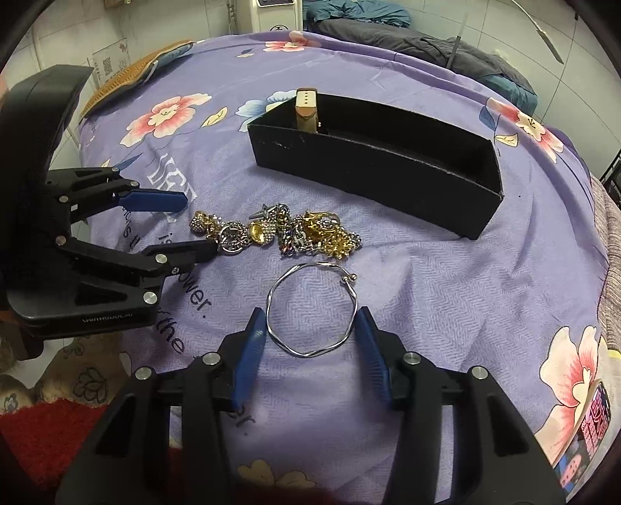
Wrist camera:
- What's the range from the camera to the bedspread at (x=446, y=295)? [m]
- 0.121 m
- Give the 3D distance separating the spot at pixel (x=191, y=306) and the spot at pixel (x=282, y=326). [m]
- 0.060 m
- From the viewpoint of this shot, is the spot at pixel (x=388, y=218) under 0.2 m away?
- yes
- How much distance separates the camera from the spot at pixel (x=282, y=326)? [m]
- 0.123 m
- How much farther than the spot at pixel (x=315, y=207) is the spot at pixel (x=182, y=67) from the camera? [m]
- 0.285 m
- Has the spot at pixel (x=191, y=306) got more than 0.2 m of space between it and the camera?
- no
- Depth estimate for the spot at pixel (x=347, y=267), please. [m]
- 0.140 m
- I want to know how far the bedspread at (x=446, y=295) is from the spot at pixel (x=182, y=67). [m]
- 0.784 m
